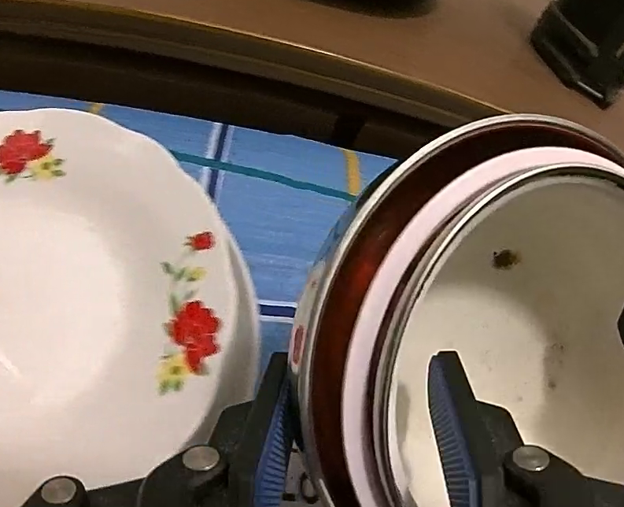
distance from camera to pixel (467, 201) - 4.0 inches
pixel (35, 336) depth estimate - 7.1 inches
straight-line distance pixel (35, 336) to pixel (478, 137) - 7.3 inches
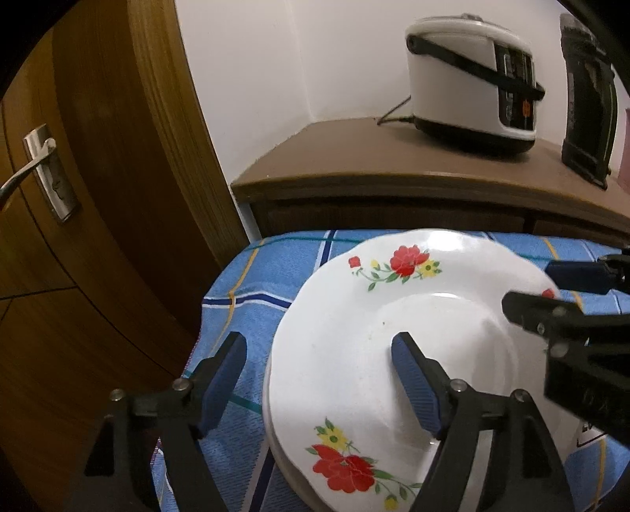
distance from camera to pixel (268, 239) - 10.5 inches
pixel (178, 195) depth estimate - 7.9 inches
straight-line distance pixel (268, 239) to pixel (178, 195) - 4.4 inches
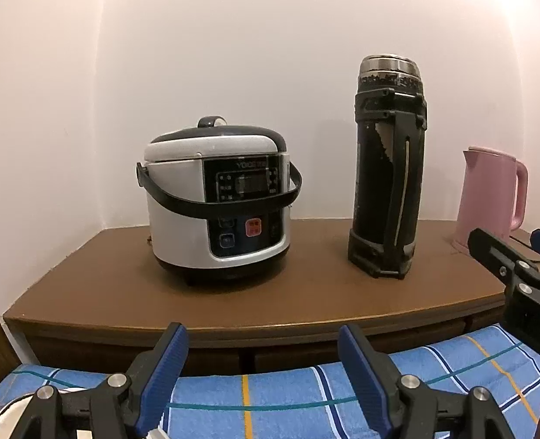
distance from camera to pixel (192, 289) - 13.4 inches
pixel (272, 410) depth estimate - 8.1 inches
straight-line distance pixel (167, 167) to pixel (192, 289) - 6.5 inches
